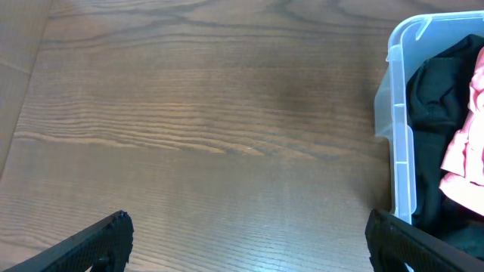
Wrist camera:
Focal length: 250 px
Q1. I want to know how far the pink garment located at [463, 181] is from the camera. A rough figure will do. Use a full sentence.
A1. From where the picture was taken, the pink garment located at [463, 181] is about 9 inches away.

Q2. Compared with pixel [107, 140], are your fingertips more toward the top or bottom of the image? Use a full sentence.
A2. The fingertips are closer to the bottom edge than pixel [107, 140].

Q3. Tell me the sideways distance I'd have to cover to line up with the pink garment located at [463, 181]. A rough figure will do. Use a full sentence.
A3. For the fingers to line up with the pink garment located at [463, 181], the hand should shift 8 inches right.

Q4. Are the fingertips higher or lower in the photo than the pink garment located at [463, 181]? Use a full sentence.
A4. The fingertips are lower in the photo.

